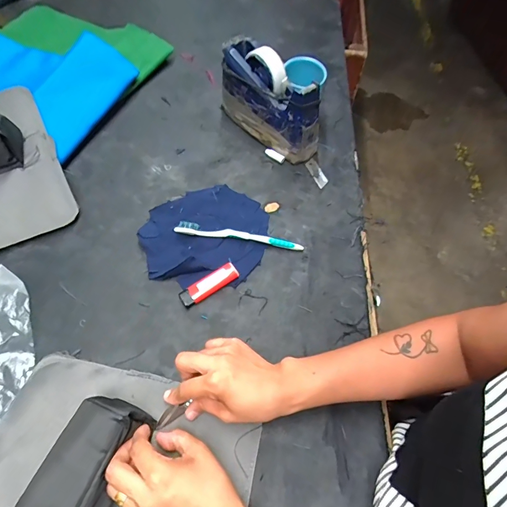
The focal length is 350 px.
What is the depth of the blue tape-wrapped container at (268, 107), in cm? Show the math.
Opposite edges: (226, 42), (309, 158)
True span parallel to the image plane ≈ 23.9 cm
Span in the image = √((309 − 226)² + (158 − 42)²) = 143 px
Depth = focal length × true span / span in the image = 350 × 23.9 / 143 = 58.5 cm
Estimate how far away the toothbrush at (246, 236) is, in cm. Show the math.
Opposite edges: (175, 227), (304, 247)
True span parallel to the image plane ≈ 18.4 cm
Span in the image = √((304 − 175)² + (247 − 227)²) = 131 px
Depth = focal length × true span / span in the image = 350 × 18.4 / 131 = 49.2 cm
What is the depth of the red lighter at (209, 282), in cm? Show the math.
Opposite edges: (181, 302), (235, 268)
True span parallel to the image plane ≈ 8.4 cm
Span in the image = √((235 − 181)² + (302 − 268)²) = 64 px
Depth = focal length × true span / span in the image = 350 × 8.4 / 64 = 45.9 cm
